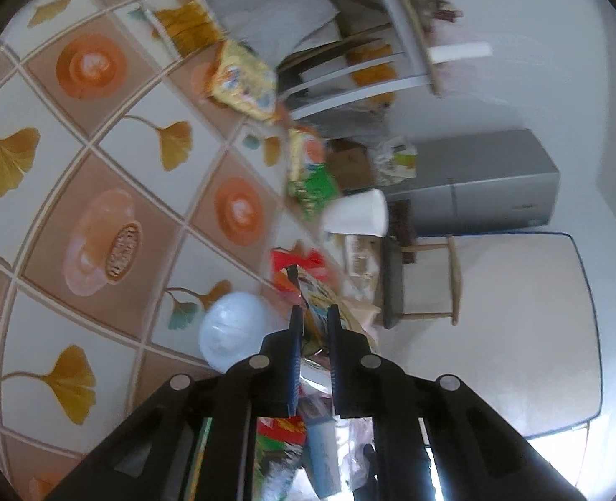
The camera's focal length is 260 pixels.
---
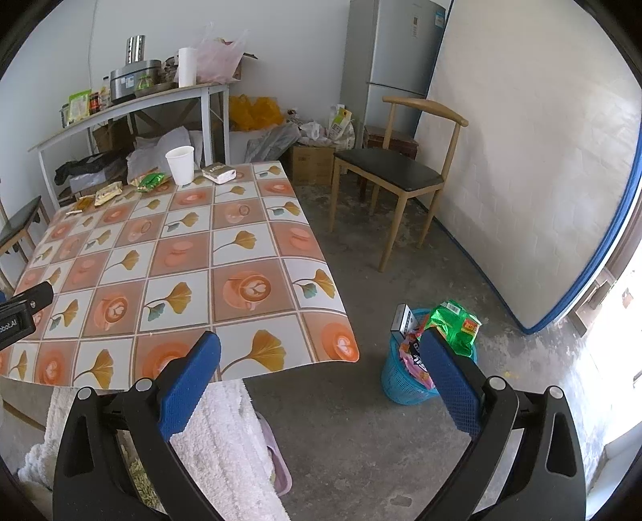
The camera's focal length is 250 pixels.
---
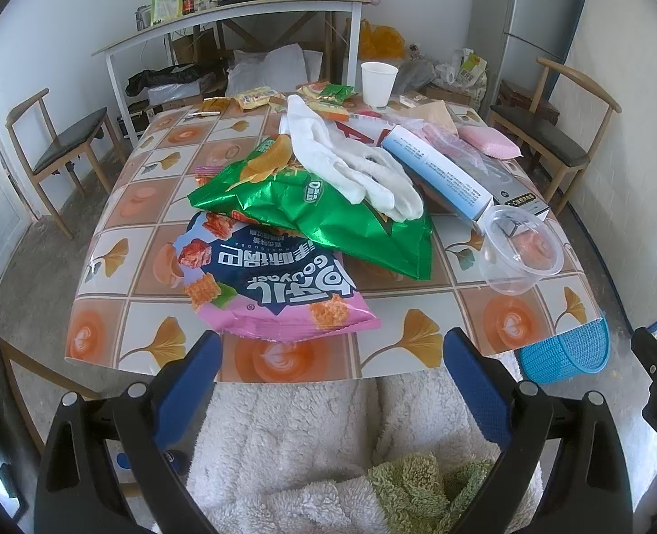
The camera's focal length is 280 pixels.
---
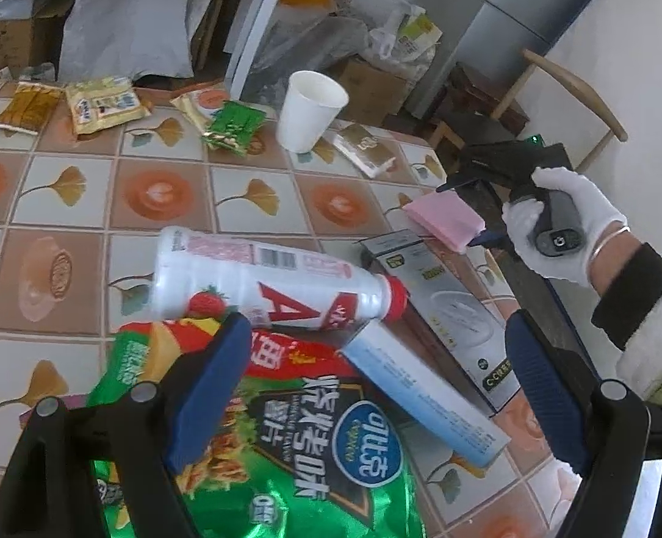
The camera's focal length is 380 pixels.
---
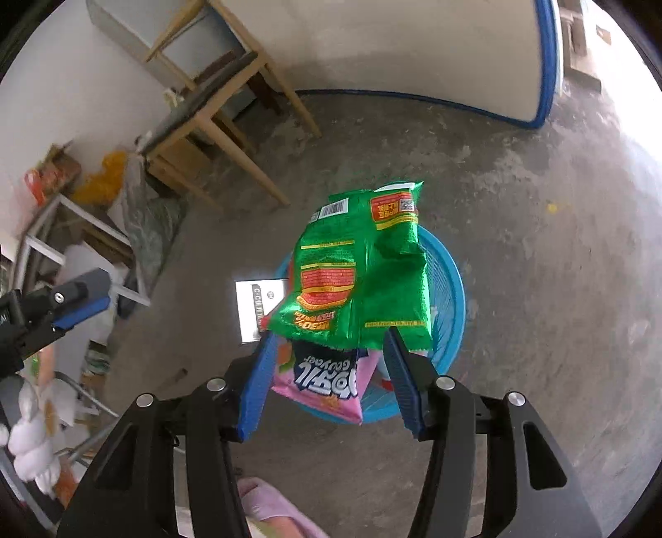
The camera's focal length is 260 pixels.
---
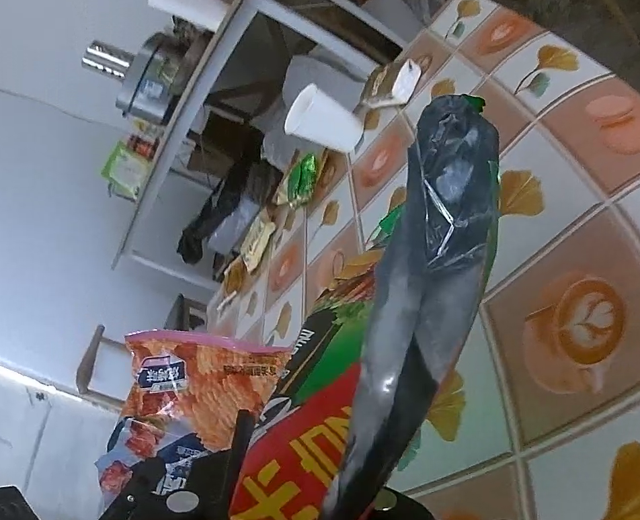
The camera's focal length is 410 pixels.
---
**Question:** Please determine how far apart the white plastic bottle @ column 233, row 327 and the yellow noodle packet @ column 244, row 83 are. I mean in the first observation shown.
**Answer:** Estimated: 0.2 metres.

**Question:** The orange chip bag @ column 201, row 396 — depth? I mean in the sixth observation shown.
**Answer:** Depth: 0.3 metres.

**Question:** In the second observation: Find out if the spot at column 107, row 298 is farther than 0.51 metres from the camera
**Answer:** No.

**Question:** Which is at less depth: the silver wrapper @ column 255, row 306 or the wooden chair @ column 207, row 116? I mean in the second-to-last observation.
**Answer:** Pretty sure it's the silver wrapper.

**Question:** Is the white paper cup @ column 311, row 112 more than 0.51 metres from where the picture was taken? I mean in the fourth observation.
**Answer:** No.

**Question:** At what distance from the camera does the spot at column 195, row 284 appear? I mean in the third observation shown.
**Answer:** 0.2 metres.

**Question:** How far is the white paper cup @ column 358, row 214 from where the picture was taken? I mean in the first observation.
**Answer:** It's 0.4 metres away.

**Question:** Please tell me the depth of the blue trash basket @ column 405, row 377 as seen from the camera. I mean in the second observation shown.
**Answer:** I'd say 0.5 metres.

